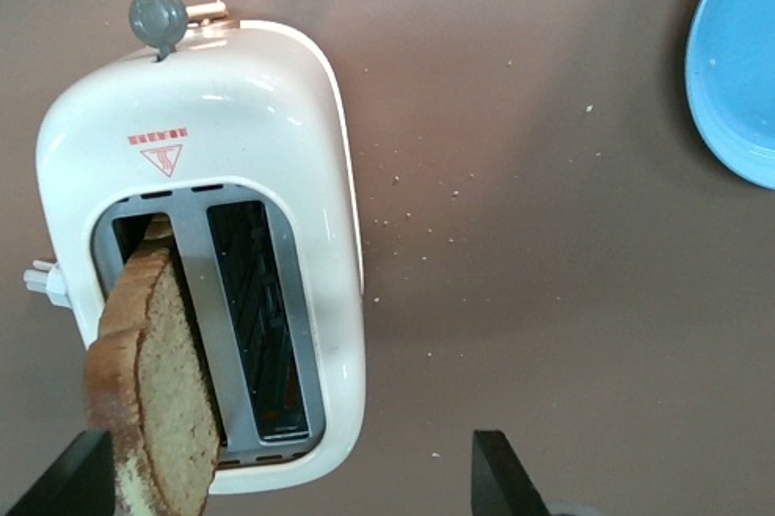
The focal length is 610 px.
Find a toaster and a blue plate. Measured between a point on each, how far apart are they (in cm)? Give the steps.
Toaster: at (211, 129), depth ≈ 23.9 cm
Blue plate: at (758, 46), depth ≈ 38.4 cm
Difference in the image plane ≈ 32.8 cm
Depth difference = 38.4 − 23.9 = 14.5 cm
Total distance = √(difference in the image plane² + depth difference²) = √(32.8² + 14.5²) = 35.9 cm
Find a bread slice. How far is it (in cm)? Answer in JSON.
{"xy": [145, 372], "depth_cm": 22.3}
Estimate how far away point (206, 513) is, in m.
0.531
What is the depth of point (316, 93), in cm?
26.6
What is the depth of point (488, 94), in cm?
39.9
